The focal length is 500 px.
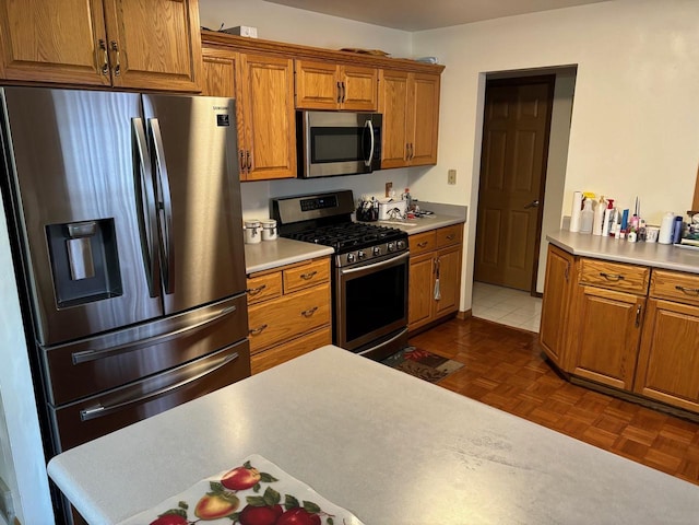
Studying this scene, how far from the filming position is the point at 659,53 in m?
3.16

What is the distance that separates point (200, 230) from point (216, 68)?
3.35ft

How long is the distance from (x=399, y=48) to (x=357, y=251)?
2088mm

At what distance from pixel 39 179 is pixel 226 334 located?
3.45ft

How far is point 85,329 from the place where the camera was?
6.12 ft

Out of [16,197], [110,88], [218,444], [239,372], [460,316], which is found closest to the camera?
[218,444]

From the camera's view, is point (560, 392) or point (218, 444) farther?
point (560, 392)

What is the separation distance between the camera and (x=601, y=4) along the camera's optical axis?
131 inches

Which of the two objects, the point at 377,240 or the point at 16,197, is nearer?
the point at 16,197

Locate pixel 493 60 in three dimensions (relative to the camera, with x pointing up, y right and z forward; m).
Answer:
(1.57, 1.12, 3.89)

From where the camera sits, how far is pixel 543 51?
12.0 ft

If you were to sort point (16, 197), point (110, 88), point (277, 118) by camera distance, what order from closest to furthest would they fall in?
point (16, 197)
point (110, 88)
point (277, 118)

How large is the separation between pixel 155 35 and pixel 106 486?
1794 mm

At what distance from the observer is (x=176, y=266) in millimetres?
2096

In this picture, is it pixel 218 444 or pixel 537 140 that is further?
pixel 537 140

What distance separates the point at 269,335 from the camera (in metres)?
2.79

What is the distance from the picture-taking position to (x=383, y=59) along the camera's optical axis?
358 cm

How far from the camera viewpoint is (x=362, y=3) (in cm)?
331

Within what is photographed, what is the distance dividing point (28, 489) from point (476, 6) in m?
3.67

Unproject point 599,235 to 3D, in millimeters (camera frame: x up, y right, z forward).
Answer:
(185, 1728, 3443)

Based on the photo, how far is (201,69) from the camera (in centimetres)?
224

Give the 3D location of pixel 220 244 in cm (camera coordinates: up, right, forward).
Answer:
(8, -59, 227)

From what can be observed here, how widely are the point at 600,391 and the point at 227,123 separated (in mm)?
2755
